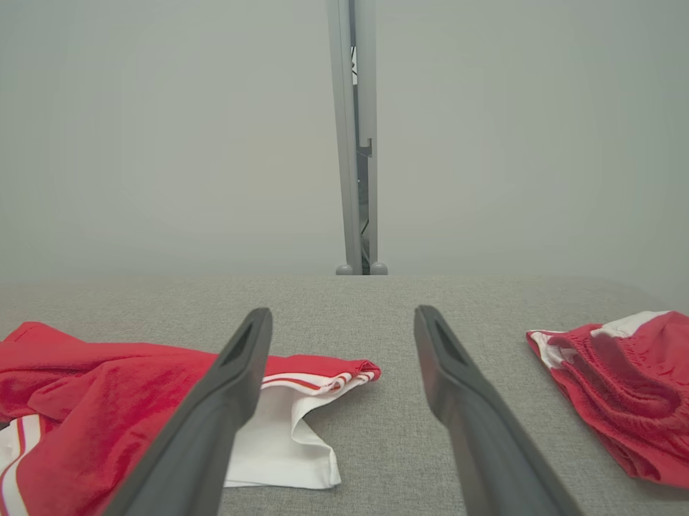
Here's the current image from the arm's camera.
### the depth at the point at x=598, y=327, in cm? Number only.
30.0

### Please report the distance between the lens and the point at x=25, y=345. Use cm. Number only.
27.8

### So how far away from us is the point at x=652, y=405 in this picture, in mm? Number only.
215

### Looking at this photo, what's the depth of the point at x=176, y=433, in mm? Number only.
62

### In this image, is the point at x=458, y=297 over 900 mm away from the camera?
Nope

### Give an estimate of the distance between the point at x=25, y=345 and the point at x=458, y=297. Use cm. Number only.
42.6

